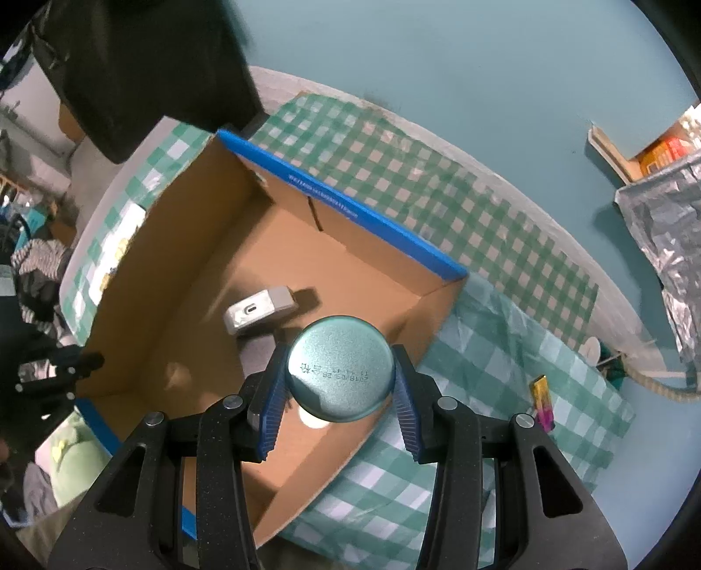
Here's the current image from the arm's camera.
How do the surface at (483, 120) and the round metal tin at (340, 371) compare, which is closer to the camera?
the round metal tin at (340, 371)

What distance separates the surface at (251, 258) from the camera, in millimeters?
Maybe 278 mm.

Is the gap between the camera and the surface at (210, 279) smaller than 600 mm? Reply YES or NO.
YES

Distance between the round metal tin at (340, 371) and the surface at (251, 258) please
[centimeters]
They're about 21.3 cm apart.

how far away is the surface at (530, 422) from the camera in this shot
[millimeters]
The surface at (530, 422) sits about 59 mm away.

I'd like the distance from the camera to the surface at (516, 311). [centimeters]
I'd estimate 25.5 cm.

